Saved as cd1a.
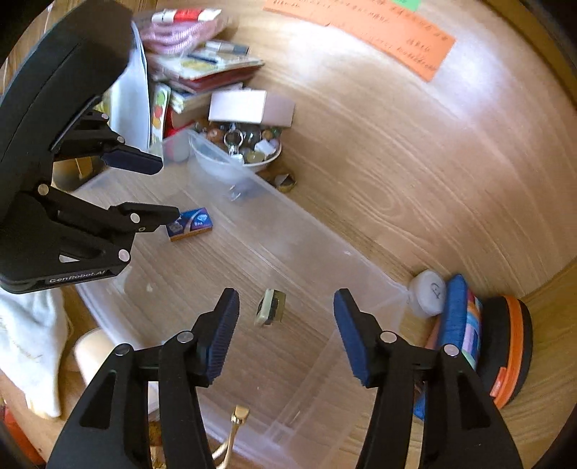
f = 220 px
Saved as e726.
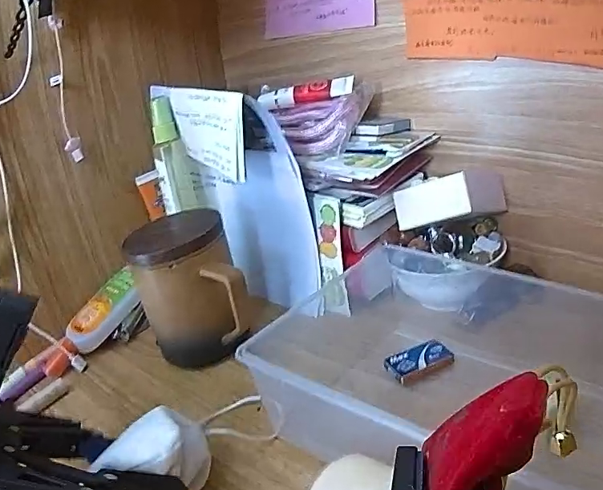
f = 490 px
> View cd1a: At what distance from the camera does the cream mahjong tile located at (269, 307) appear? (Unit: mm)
163 mm
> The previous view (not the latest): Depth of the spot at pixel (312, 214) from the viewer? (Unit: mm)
289 mm
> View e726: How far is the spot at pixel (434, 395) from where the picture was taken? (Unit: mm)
329 mm
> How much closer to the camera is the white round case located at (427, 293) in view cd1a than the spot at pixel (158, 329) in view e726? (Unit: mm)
171 mm
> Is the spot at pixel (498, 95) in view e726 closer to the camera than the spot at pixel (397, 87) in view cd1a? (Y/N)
N
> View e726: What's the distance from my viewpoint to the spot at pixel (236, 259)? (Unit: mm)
526 mm
